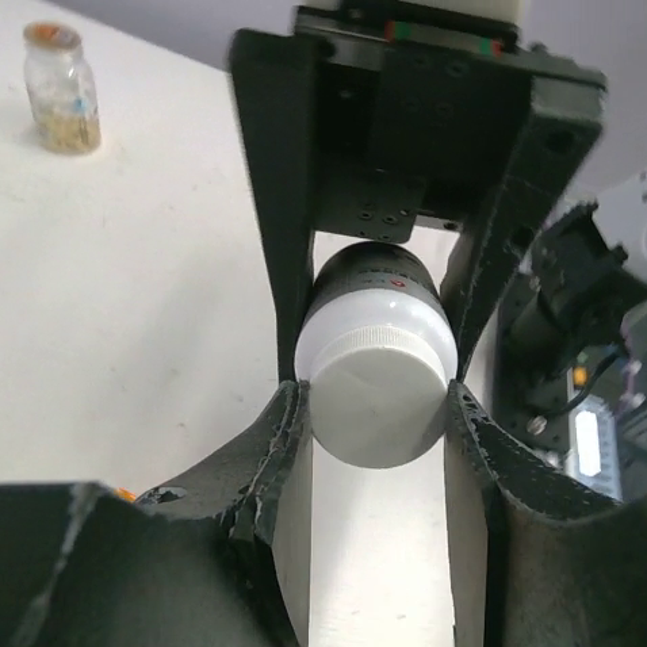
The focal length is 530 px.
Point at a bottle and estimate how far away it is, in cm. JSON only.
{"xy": [376, 345], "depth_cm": 13.7}
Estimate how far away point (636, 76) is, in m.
0.59
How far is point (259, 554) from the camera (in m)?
0.07
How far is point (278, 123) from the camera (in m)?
0.14
